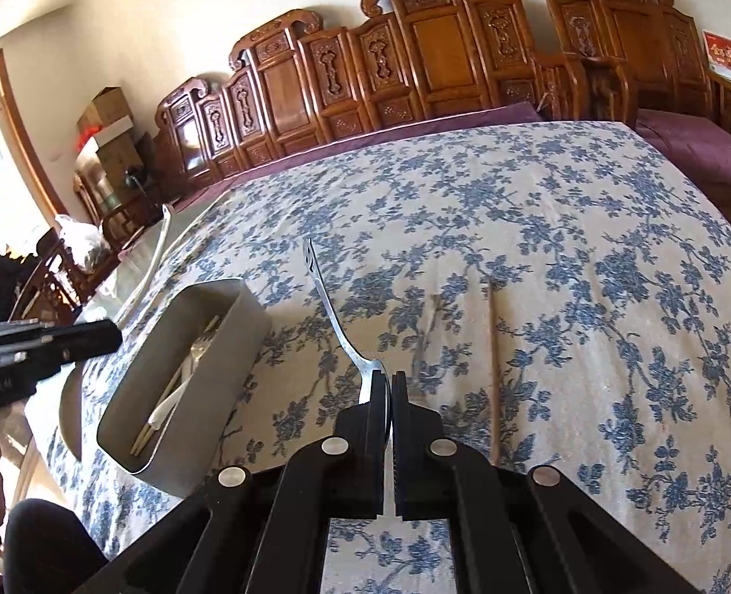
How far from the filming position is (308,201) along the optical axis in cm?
53.4

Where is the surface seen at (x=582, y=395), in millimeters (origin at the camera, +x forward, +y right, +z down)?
(167, 135, 62)

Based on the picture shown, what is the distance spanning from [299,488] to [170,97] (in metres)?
2.124

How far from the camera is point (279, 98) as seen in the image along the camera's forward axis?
126.8cm

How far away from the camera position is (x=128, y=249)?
4.581 ft

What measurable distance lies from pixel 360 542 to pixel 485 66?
133.7cm

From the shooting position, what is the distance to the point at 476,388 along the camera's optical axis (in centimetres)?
20.1

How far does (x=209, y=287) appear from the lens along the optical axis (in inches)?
13.14

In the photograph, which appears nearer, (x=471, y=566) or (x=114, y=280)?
(x=471, y=566)

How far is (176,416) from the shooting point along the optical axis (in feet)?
0.661

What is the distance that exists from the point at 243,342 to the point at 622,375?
30.1 cm

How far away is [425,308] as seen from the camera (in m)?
0.269

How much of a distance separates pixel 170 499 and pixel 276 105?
153.0 cm

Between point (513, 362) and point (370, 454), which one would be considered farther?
point (513, 362)

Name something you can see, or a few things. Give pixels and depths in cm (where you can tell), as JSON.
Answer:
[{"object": "floral worktop", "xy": [575, 286], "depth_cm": 22.6}, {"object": "steel spoon", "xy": [342, 338]}]

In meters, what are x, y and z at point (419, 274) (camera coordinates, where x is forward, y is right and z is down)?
(0.304, 0.050, -0.021)

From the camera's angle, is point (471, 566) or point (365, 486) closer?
point (471, 566)

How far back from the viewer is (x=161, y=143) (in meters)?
1.607
